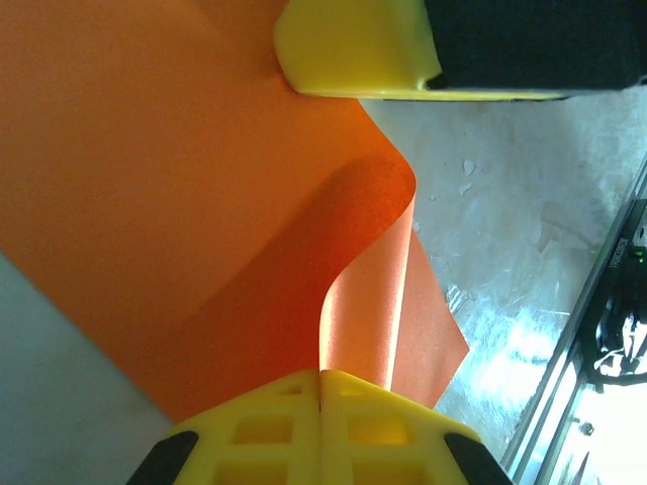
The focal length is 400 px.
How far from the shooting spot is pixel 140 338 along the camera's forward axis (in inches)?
3.37

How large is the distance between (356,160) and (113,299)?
8.0 centimetres

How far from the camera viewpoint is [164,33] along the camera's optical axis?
0.087 metres

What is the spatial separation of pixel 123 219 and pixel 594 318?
32.2cm

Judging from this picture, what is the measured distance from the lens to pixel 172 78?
0.088 meters

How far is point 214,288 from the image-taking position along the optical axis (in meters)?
0.096

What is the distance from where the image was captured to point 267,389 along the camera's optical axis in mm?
80

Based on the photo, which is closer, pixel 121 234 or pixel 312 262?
pixel 121 234

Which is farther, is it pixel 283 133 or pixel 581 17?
pixel 283 133

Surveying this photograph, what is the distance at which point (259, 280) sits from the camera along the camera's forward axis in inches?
4.11

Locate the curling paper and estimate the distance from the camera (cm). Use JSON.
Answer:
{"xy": [152, 182], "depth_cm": 8.6}

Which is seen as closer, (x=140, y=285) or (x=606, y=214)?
(x=140, y=285)

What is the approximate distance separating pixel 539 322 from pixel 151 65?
23.9cm

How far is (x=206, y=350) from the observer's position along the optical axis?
0.313 feet

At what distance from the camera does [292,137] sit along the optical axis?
0.110m

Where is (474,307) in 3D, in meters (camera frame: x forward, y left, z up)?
(0.181, -0.072, -0.028)

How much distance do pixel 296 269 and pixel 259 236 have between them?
15 millimetres

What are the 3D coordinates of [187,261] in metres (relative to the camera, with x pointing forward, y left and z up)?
(0.092, 0.030, -0.004)
